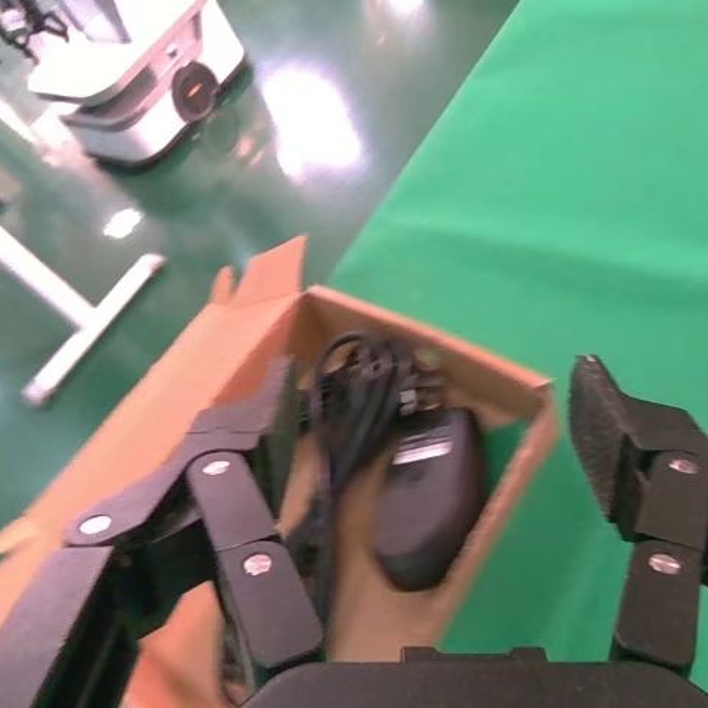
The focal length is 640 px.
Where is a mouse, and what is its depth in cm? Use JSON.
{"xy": [429, 497], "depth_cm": 33.3}
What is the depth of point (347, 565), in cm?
36.1
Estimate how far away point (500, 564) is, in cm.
33.9
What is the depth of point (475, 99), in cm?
54.8
